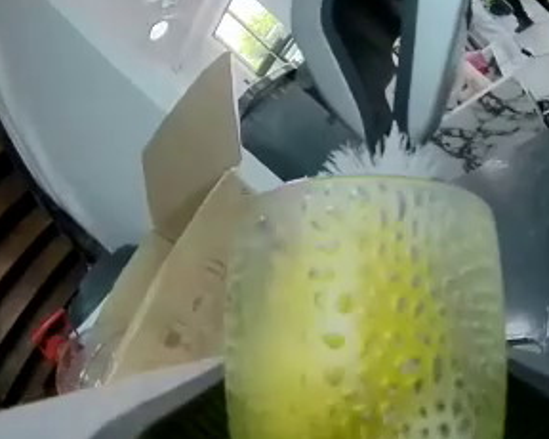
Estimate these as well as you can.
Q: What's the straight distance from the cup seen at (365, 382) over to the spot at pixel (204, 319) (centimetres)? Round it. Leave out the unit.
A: 40
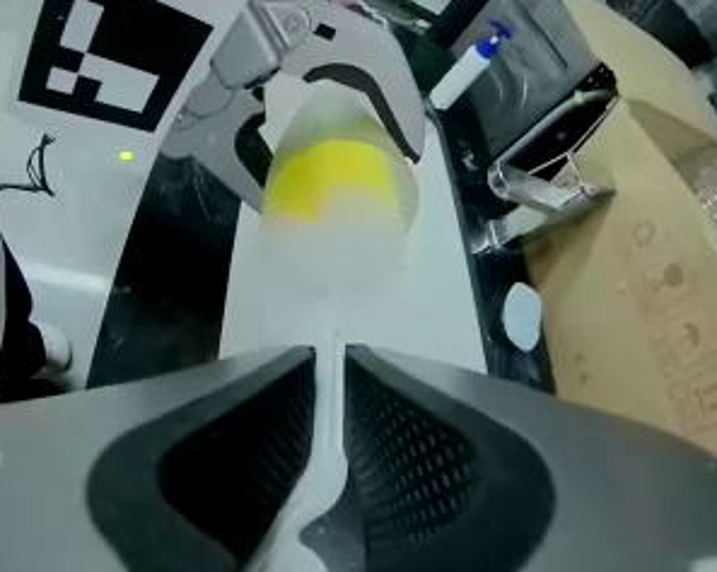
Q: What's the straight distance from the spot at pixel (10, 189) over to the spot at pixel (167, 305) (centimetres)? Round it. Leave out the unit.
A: 119
